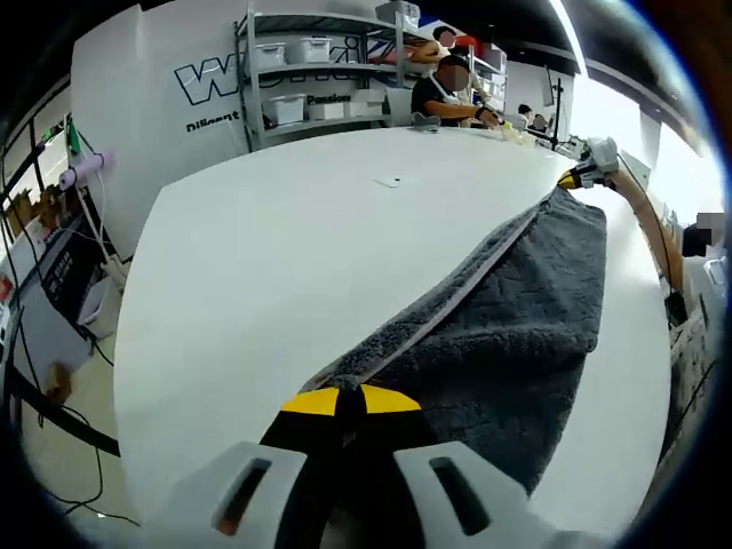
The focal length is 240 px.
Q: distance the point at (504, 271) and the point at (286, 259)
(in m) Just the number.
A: 0.219
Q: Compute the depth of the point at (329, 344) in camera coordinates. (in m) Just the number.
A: 0.171
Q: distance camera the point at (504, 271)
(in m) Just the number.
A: 0.193
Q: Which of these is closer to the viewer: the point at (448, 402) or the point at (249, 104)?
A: point at (448, 402)
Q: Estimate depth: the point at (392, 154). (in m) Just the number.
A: 0.559
